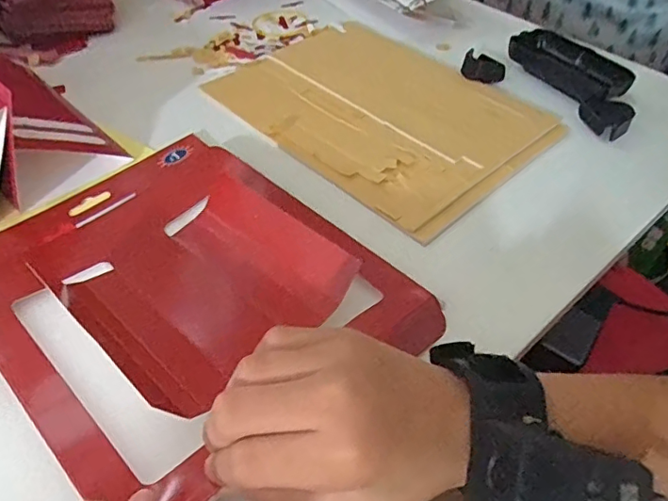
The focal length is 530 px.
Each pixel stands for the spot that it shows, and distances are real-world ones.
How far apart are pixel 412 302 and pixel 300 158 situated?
156 millimetres

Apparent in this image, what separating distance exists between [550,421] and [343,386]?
0.095 metres

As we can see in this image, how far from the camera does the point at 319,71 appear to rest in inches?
18.88

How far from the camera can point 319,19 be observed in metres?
0.565

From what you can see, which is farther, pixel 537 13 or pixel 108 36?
pixel 537 13

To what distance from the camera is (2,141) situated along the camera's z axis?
32.7cm

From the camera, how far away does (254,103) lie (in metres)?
0.447

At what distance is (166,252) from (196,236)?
0.021m

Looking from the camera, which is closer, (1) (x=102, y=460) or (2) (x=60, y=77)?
(1) (x=102, y=460)

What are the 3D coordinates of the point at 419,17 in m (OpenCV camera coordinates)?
(0.086, -0.234, 0.527)

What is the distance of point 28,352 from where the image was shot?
0.271 m

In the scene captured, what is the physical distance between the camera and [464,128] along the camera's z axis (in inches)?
16.85

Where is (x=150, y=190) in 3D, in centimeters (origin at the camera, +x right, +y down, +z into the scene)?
(-13.0, -4.2, 37.4)

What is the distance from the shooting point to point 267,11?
0.587 m

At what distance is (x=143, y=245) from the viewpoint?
33.8 centimetres

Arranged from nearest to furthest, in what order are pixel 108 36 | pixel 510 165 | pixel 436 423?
pixel 436 423
pixel 510 165
pixel 108 36

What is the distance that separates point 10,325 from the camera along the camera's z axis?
284 millimetres

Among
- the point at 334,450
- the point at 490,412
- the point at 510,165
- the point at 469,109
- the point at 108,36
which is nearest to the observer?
the point at 334,450

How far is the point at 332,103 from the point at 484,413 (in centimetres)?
30.1

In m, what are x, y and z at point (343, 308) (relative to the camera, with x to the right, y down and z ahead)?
(0.006, 0.034, 0.310)

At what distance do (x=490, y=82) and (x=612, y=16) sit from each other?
0.899 m

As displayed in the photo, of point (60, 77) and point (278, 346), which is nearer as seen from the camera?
point (278, 346)

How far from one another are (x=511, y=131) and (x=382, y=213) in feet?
0.483
